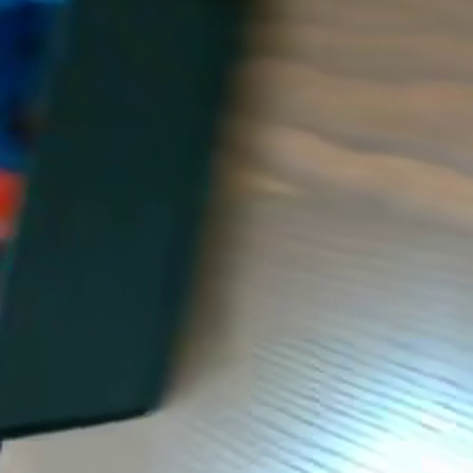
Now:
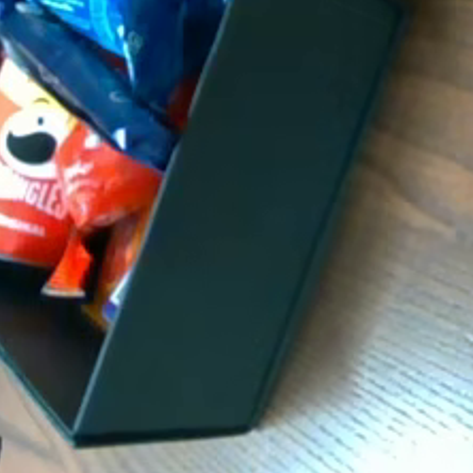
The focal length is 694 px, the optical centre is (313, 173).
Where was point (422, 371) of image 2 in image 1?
[294, 325]
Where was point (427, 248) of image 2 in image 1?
[284, 212]
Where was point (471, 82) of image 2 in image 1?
[311, 55]
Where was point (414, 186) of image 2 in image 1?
[272, 159]
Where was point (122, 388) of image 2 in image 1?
[10, 386]
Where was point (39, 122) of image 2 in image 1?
out of view
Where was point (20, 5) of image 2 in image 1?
out of view
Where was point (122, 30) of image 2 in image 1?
out of view
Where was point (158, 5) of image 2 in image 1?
out of view
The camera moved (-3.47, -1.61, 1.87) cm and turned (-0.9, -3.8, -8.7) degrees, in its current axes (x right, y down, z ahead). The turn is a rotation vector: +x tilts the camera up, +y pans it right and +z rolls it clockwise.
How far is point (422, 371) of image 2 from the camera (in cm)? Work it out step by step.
In image 1: (294, 325)
Lens distortion: small
Corrected for the turn = (294, 325) rotated by (0.9, 3.8, 8.7) degrees = (318, 312)
Parallax in x = 318 - 422 = -104 px
Pixels from centre = 318 - 313 = 5 px
Depth = (focal length * move right - pixels from centre * move ahead) / parallax = (694 * (-3.47) - 5 * 1.87) / (-104) = (-2408.18 - 9.35) / (-104) = -2417.53 / (-104) = 23.2 cm
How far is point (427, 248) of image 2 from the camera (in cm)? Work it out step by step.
In image 1: (284, 212)
Lens distortion: small
Corrected for the turn = (284, 212) rotated by (0.9, 3.8, 8.7) degrees = (325, 200)
Parallax in x = 325 - 427 = -102 px
Pixels from centre = 325 - 313 = 12 px
Depth = (focal length * move right - pixels from centre * move ahead) / parallax = (694 * (-3.47) - 12 * 1.87) / (-102) = (-2408.18 - 22.44) / (-102) = -2430.62 / (-102) = 23.8 cm
